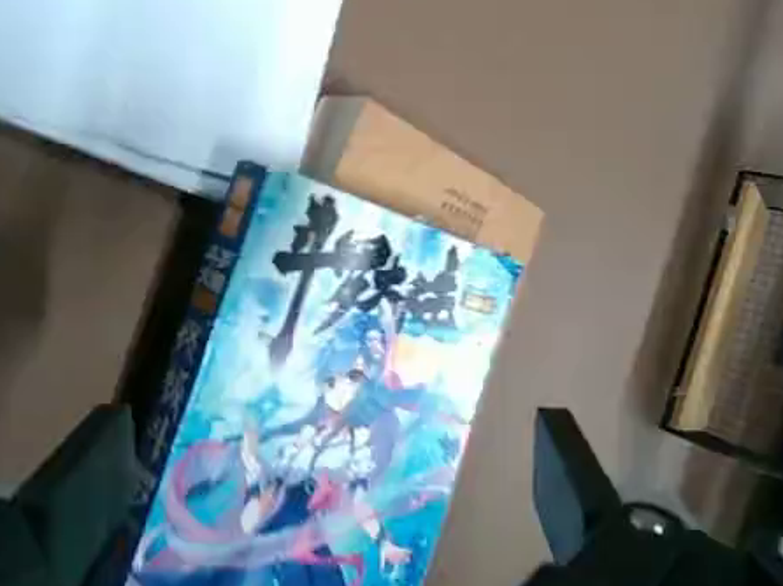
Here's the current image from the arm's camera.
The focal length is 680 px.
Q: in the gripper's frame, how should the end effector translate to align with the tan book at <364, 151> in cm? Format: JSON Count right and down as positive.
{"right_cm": 0.3, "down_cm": -5.4}
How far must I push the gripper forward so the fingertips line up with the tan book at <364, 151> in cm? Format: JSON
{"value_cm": 10.0}
